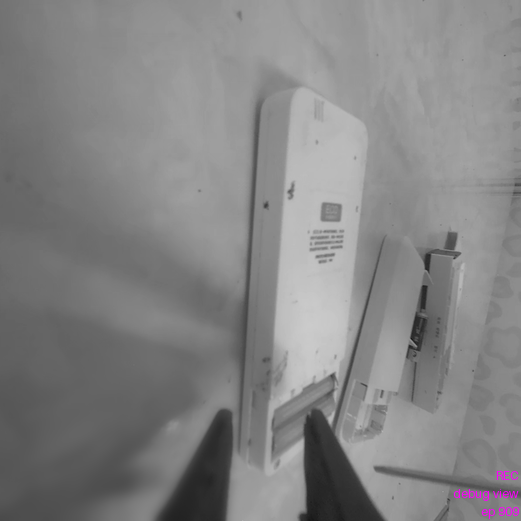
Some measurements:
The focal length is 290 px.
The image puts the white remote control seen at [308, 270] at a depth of 11.1 centimetres.
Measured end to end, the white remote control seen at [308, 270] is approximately 13.5 centimetres.
